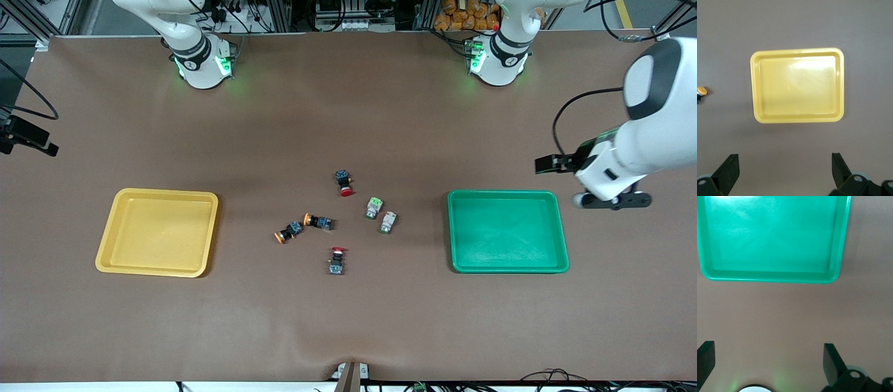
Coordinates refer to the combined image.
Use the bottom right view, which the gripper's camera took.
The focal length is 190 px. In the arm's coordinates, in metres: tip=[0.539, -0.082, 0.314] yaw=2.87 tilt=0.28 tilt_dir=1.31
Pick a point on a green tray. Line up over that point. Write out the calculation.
Green tray: at (770, 276)
Spot straight below the gripper: (776, 263)
Gap right in the picture ≈ -0.015 m
Gap up in the picture ≈ -0.030 m
Picture right, in the arm's axes = (cos(yaw), sin(yaw)) = (cos(2.87), sin(2.87)) = (-0.963, 0.268)
Picture up, in the arm's axes = (-sin(yaw), cos(yaw)) = (-0.268, -0.963)
Move = gap right · picture right + gap up · picture up = -0.015 · (-0.963, 0.268) + (-0.030) · (-0.268, -0.963) = (0.022, 0.025) m
Goal = tip + move = (0.539, -0.082) + (0.022, 0.025) = (0.561, -0.057) m
Distance to move = √(0.022² + 0.025²) = 0.033 m
Already lined up (within 0.02 m)? 0.033 ≥ 0.02, so no
